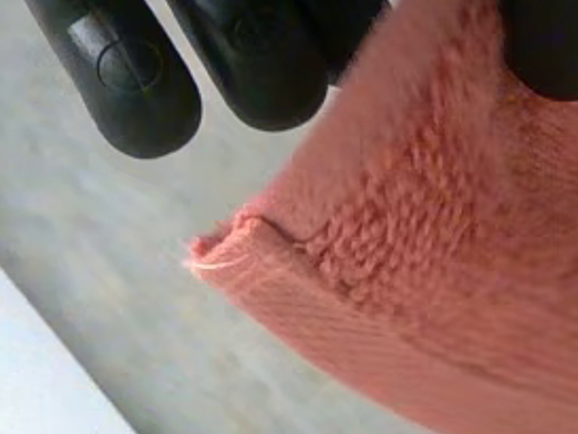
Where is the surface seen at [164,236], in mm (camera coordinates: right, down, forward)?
(-105, 15, 727)

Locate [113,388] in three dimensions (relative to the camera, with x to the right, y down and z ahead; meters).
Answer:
(-0.147, 0.143, 0.733)

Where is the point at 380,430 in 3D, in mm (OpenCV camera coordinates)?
(66, 151, 602)

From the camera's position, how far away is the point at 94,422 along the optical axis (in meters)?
0.700

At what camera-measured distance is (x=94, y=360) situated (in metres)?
0.747

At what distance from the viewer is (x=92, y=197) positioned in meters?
0.775

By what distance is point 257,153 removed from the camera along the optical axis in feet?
2.261

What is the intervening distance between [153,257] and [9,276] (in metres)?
0.163

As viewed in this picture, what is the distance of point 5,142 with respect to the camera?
33.11 inches

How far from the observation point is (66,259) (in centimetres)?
78.0

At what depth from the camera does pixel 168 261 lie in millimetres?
722

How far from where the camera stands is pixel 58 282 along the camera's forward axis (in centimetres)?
78.1

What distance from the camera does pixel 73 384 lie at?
2.366 ft
